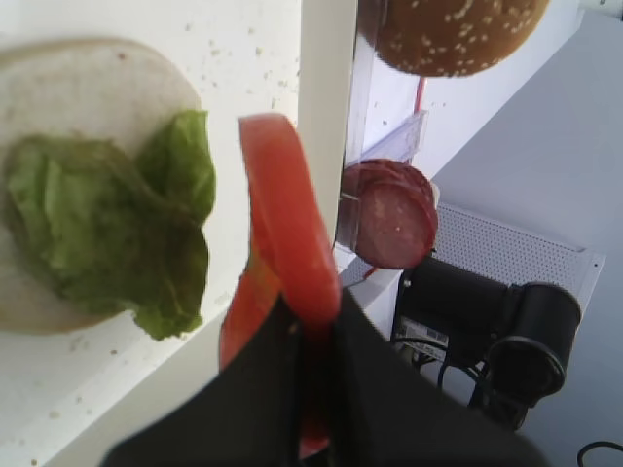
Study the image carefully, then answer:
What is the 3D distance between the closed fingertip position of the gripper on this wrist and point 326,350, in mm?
20

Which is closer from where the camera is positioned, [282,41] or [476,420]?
[476,420]

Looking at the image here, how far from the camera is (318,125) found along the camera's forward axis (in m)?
0.240

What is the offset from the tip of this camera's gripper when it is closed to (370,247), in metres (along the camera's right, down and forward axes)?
(0.033, -0.006, 0.159)

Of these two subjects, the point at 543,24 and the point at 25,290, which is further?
the point at 543,24

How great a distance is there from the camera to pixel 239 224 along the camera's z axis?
22.8cm

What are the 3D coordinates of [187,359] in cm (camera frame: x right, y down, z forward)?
(-5.8, 6.9, 22.3)

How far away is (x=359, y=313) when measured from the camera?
0.329ft

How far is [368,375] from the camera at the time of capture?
7.6 cm

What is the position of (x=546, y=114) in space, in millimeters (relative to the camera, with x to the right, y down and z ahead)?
(738, -303, 1516)

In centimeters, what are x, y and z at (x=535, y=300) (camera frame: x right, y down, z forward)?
(20.5, 8.2, 44.0)

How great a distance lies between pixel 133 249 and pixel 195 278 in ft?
0.080

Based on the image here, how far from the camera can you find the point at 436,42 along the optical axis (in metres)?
0.215

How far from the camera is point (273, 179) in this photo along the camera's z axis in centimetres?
10.0

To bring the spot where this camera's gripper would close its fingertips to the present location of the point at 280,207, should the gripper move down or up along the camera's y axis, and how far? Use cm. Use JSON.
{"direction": "up", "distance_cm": 2.9}

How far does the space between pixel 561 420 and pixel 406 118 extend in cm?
201.1

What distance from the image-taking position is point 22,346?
0.147 metres

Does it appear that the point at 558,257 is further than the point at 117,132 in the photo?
Yes

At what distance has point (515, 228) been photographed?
5.525ft

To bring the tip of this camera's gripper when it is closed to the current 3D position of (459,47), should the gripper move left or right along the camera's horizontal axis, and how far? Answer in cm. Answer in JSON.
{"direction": "right", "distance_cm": 6.4}

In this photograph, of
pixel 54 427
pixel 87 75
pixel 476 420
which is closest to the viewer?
pixel 476 420

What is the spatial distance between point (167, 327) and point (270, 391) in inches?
3.72

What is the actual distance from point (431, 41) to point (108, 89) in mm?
146

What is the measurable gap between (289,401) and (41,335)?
11.6cm

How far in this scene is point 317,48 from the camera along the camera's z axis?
0.221 meters

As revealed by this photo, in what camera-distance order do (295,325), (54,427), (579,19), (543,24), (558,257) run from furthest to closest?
1. (558,257)
2. (579,19)
3. (543,24)
4. (54,427)
5. (295,325)

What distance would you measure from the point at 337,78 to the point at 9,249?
0.508 feet
